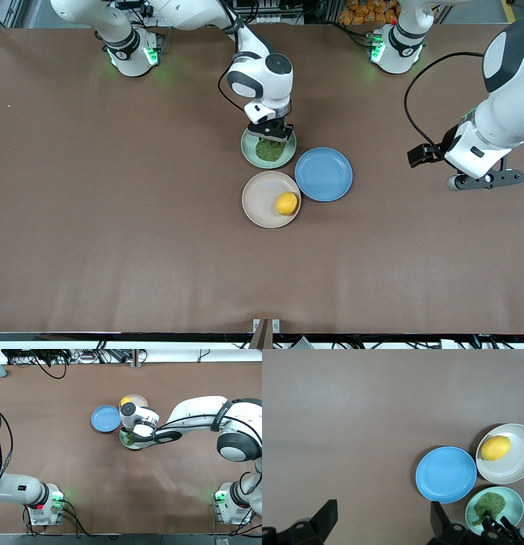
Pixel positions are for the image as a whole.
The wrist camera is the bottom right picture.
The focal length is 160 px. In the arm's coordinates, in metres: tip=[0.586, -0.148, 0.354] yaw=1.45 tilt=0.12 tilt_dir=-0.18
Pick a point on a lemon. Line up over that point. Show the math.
Lemon: at (495, 448)
Where the gripper would land: (391, 445)
Gap right in the picture ≈ 0.298 m
Gap up in the picture ≈ -0.002 m
Picture right, in the arm's axes = (cos(yaw), sin(yaw)) = (cos(1.45), sin(1.45)) = (0.121, 0.993)
Picture up, in the arm's axes = (-sin(yaw), cos(yaw)) = (-0.993, 0.121)
Move = gap right * picture right + gap up * picture up = 0.298 * (0.121, 0.993) + (-0.002) * (-0.993, 0.121) = (0.038, 0.296) m
Goal = tip + move = (0.586, -0.148) + (0.038, 0.296) = (0.624, 0.148) m
Distance to move = sqrt(0.038^2 + 0.296^2) = 0.298 m
Already lined up (within 0.02 m)? 0.298 >= 0.02, so no
